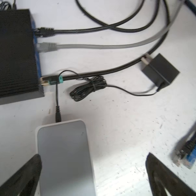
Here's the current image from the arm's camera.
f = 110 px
Operator: Question for the scene: gripper goes 20 cm ahead in its facing direction — is the black ribbed switch at (9, 56) still beyond it?
A. Yes
B. No
Robot: B
Operator: Could you estimate how far the white-and-grey plastic switch at (64, 152) is from the fingertips of the gripper?
A. 2.0 cm
B. 4.4 cm
C. 6.5 cm
D. 3.0 cm
Robot: C
Operator: For the fingers to point straight at the black ribbed switch at (9, 56), how much horizontal and vertical travel is needed?
A. left: 12.2 cm; up: 6.4 cm
B. right: 12.2 cm; up: 6.4 cm
C. right: 12.2 cm; down: 6.4 cm
D. left: 12.2 cm; down: 6.4 cm
Robot: A
Operator: How far laterally do the gripper fingers have to travel to be aligned with the blue network plug at (192, 152)?
A. left: 15.9 cm
B. right: 15.9 cm
Robot: B
